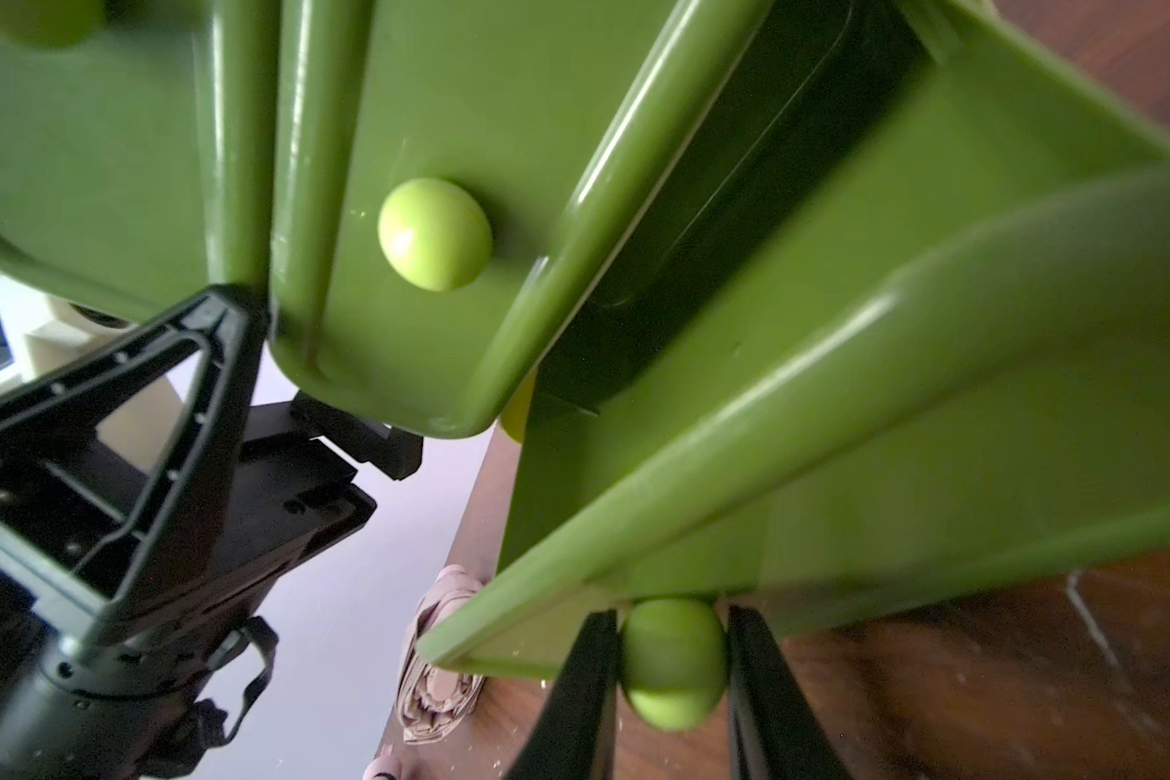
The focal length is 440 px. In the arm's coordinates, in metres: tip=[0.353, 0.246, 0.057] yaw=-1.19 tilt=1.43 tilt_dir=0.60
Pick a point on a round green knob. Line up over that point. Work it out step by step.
Round green knob: pixel (433, 225)
Spot straight below the gripper: (646, 638)
Offset right in the image ≈ 0.028 m (measured in the arm's xy plane; from this camera angle, the point appears left of the landing spot)
Offset up in the image ≈ 0.051 m
Image right, in the arm's axes = (cos(yaw), sin(yaw)) = (cos(-1.19), sin(-1.19)) = (0.372, -0.928)
Image up, in the arm's axes = (-sin(yaw), cos(yaw)) = (0.928, 0.372)
Move = offset right × image right + offset up × image up = 0.028 × (0.372, -0.928) + 0.051 × (0.928, 0.372) = (0.058, -0.007) m
Goal = tip + move = (0.353, 0.246) + (0.058, -0.007) = (0.411, 0.239) m
Distance to move = √(0.058² + (-0.007)²) = 0.058 m
Lined up to begin with (within 0.02 m)? 0.058 ≥ 0.02, so no
